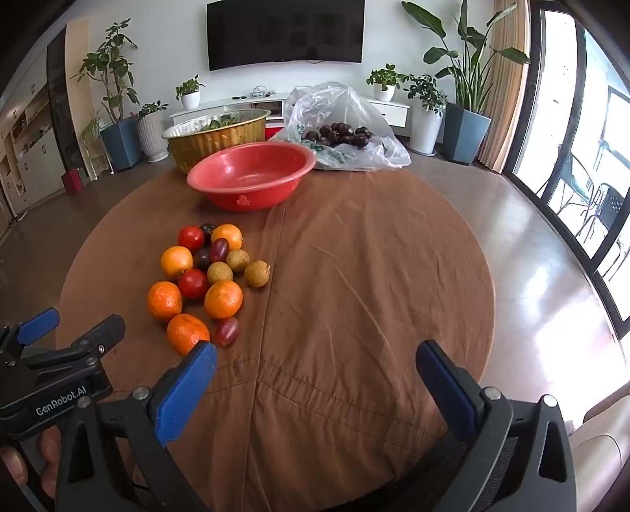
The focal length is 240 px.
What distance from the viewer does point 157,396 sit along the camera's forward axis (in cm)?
6.1

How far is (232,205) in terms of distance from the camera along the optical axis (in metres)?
0.303

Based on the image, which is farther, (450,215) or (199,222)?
(450,215)

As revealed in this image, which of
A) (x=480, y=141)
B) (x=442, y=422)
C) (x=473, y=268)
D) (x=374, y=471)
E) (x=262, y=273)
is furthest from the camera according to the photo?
(x=480, y=141)

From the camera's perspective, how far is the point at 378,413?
16.0 cm

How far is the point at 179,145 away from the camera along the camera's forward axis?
14.25 inches

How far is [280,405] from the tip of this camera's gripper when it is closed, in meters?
0.078

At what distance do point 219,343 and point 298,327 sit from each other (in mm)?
72

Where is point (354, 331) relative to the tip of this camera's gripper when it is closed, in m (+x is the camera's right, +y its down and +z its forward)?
(0.033, 0.015, 0.082)

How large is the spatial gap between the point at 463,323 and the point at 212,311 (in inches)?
9.73

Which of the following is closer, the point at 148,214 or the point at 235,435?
the point at 235,435

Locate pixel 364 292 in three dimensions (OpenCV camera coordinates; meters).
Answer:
(0.049, 0.019, 0.241)

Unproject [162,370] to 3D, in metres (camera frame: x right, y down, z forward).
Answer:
(-0.140, 0.088, 0.174)

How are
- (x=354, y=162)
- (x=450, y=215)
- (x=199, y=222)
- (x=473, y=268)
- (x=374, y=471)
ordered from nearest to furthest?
(x=374, y=471), (x=473, y=268), (x=199, y=222), (x=450, y=215), (x=354, y=162)

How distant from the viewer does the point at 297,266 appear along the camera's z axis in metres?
0.263

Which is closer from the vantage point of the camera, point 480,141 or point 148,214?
point 148,214

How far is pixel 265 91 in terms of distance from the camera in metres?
1.671

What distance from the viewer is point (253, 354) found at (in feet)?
0.630

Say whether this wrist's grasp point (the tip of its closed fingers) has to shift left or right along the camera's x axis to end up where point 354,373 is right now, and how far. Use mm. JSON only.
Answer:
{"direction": "right", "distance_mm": 31}

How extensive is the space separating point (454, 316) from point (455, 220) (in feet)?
0.641

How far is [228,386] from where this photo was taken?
171 millimetres

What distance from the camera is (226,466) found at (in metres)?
0.126

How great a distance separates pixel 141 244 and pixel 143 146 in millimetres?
2258

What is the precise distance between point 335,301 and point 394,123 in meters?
2.013

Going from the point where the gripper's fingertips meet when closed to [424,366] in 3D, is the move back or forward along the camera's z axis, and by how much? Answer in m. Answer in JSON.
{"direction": "back", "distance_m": 0.033}

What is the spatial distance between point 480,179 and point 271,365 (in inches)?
90.18

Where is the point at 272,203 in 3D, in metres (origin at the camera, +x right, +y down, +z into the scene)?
(-0.060, -0.097, 0.318)
